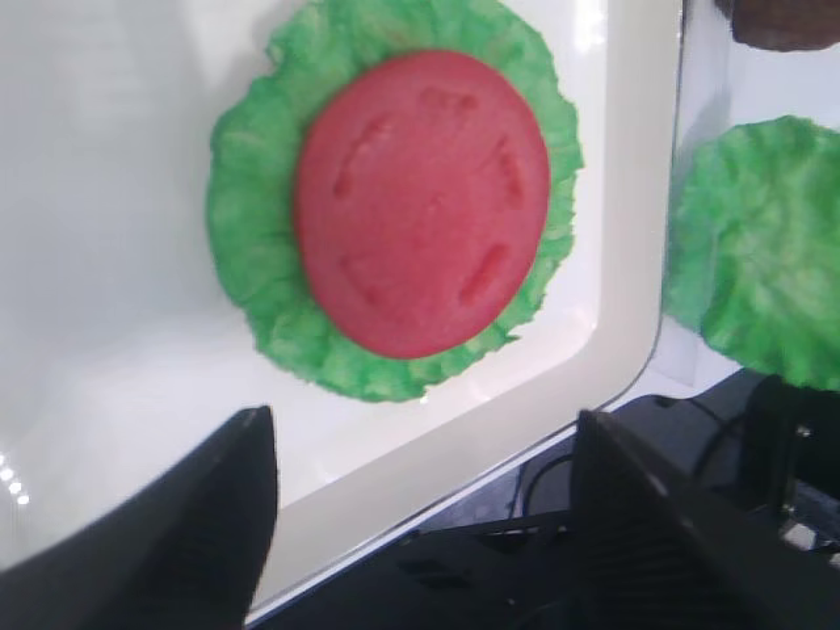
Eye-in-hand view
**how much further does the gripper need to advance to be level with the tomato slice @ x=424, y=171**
57 millimeters from the fingertips.

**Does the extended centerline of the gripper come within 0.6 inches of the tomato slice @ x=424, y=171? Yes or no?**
No.

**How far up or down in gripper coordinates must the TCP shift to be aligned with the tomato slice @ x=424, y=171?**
Go 38 millimeters up.

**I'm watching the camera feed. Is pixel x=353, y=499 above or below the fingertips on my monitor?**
Pixel x=353, y=499 appears below the fingertips in the image.

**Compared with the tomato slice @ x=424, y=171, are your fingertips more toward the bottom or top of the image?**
The fingertips are closer to the bottom edge than the tomato slice @ x=424, y=171.

